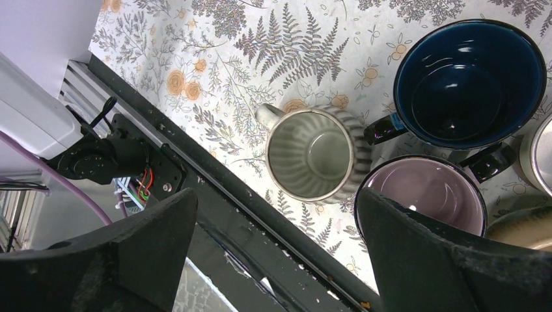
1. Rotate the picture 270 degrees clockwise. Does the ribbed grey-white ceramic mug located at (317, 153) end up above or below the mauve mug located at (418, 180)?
below
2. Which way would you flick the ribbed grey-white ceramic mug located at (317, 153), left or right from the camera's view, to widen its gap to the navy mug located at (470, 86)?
left
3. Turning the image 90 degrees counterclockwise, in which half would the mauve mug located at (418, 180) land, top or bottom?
top
